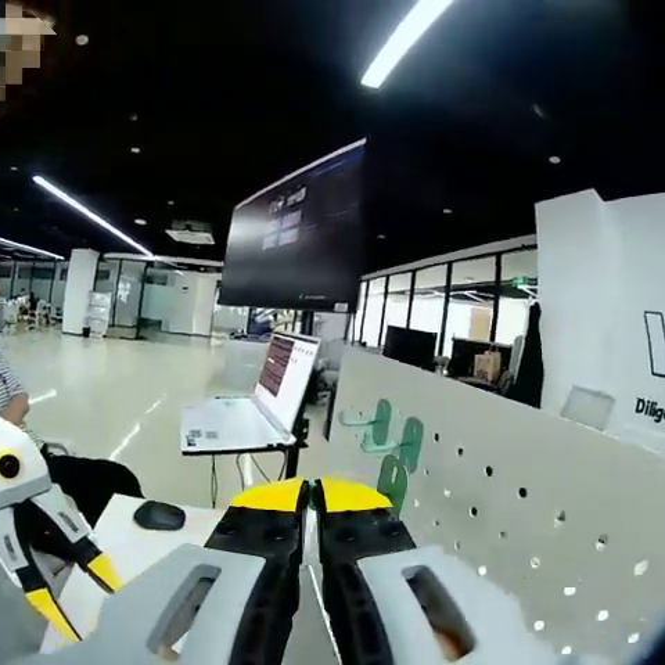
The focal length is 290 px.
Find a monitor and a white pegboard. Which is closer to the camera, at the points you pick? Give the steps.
Monitor: at (290, 360), depth ≈ 76.5 cm
White pegboard: at (524, 522), depth ≈ 8.6 cm
Compare the depths: 8.6 < 76.5
Answer: white pegboard
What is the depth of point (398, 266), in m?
4.830
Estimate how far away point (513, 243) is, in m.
2.931
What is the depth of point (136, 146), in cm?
214.3
